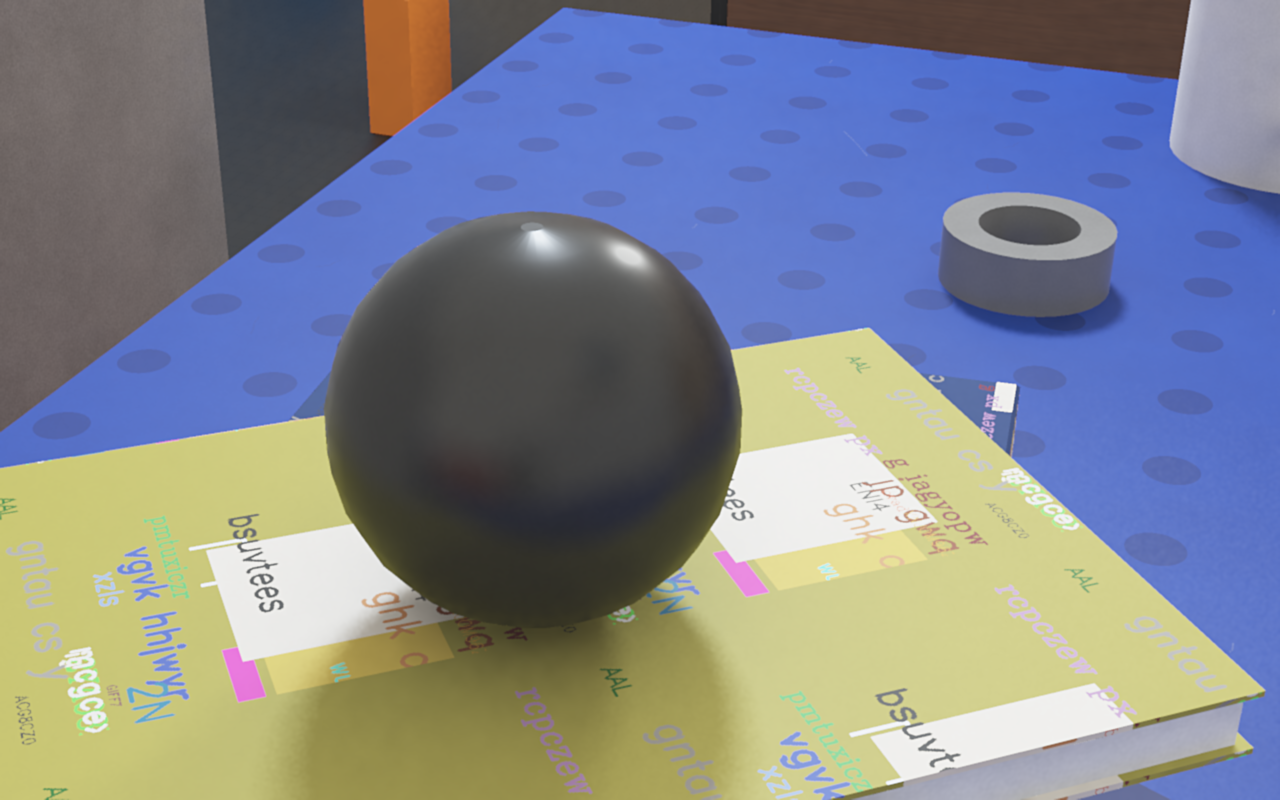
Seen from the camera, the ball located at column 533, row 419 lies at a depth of 232 millimetres.
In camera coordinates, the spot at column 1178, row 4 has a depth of 1073 millimetres.
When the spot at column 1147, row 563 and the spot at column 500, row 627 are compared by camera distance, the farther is the spot at column 1147, row 563.
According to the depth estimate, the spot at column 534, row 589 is 242 millimetres from the camera.
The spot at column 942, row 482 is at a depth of 303 millimetres.
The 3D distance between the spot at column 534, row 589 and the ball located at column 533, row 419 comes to 24 millimetres.
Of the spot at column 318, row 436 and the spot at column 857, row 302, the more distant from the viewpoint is the spot at column 857, row 302.
